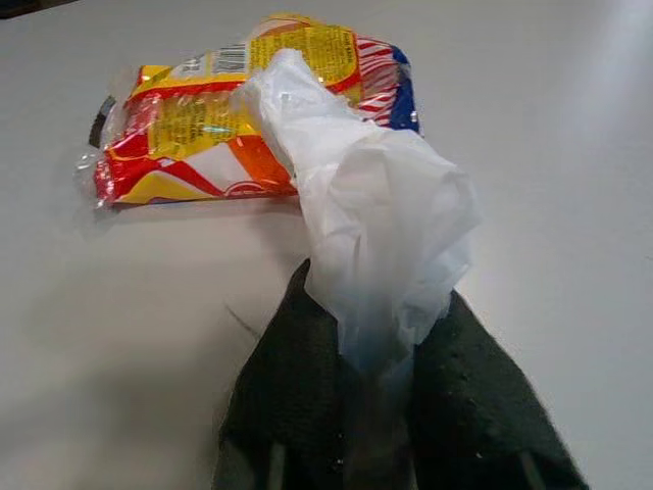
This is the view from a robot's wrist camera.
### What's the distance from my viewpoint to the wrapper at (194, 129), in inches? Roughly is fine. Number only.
6

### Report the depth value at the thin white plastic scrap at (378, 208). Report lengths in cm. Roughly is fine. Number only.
7

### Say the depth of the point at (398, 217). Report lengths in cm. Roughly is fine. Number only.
7

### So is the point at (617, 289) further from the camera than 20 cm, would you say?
Nope

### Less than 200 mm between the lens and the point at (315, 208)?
Yep

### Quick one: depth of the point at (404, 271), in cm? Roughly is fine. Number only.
7

